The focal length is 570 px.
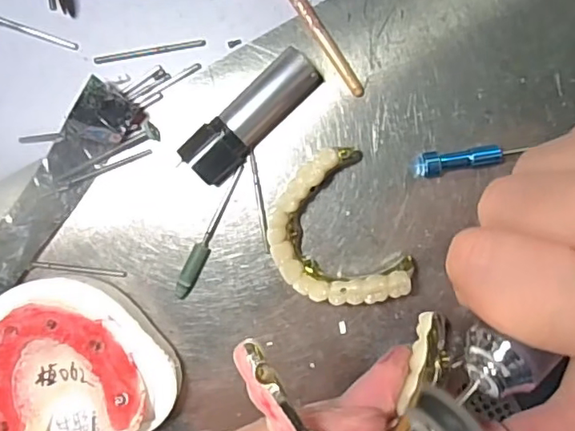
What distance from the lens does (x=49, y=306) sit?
8.25 inches

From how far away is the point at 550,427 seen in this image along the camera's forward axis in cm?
14.9

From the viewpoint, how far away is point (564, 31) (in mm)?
220

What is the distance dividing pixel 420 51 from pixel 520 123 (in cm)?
4.8

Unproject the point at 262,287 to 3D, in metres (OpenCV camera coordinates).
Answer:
(-0.010, 0.029, 0.231)

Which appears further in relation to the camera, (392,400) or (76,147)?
(76,147)

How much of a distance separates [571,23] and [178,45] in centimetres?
15.3

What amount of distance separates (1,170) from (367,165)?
14.8cm

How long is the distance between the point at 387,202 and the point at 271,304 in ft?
0.204

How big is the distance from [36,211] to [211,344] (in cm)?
8.9

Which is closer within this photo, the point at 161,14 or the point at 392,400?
the point at 392,400

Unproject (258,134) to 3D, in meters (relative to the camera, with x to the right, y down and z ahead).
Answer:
(-0.011, -0.031, 0.215)

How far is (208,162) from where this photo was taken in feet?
0.688

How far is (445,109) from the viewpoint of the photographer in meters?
0.223

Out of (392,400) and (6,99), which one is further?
(6,99)

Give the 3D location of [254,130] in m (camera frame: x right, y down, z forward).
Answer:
(-0.012, -0.032, 0.213)

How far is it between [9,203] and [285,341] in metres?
0.125

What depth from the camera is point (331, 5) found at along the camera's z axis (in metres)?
0.222

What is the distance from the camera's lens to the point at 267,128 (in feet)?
0.708

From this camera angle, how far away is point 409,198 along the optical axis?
22.6 centimetres

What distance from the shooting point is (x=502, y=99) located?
0.223 meters
